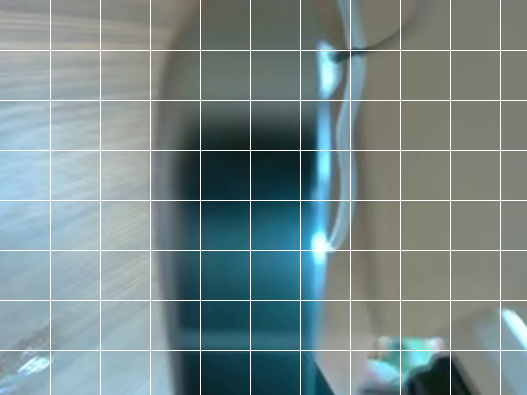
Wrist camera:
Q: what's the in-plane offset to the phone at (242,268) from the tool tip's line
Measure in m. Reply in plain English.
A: 0.001 meters to the left and 0.043 meters up.
